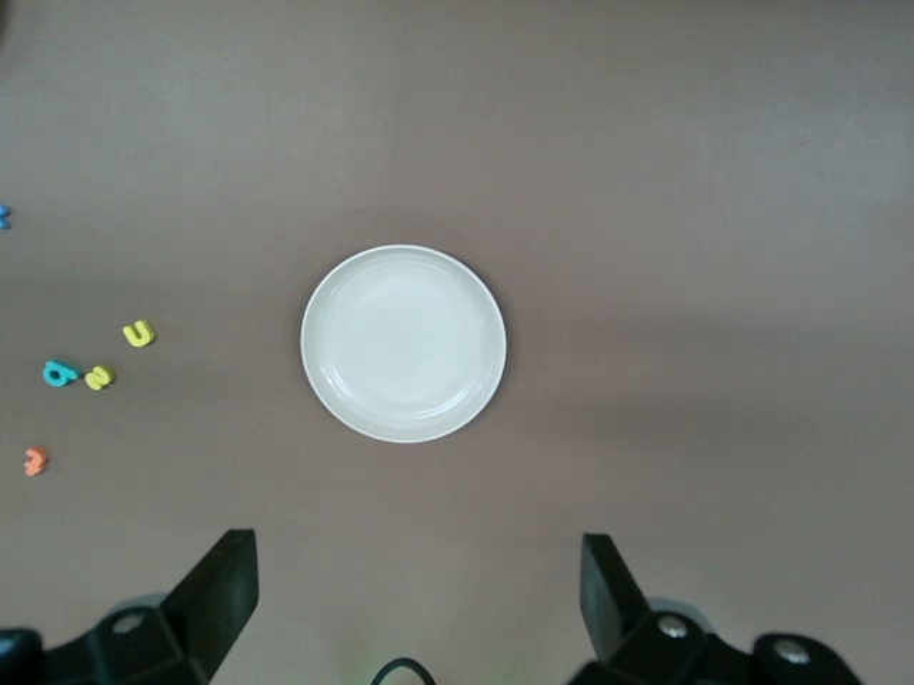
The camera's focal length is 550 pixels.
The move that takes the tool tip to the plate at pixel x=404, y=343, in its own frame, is 4.2 centimeters to the left, 1.6 centimeters up and 39.8 centimeters forward.
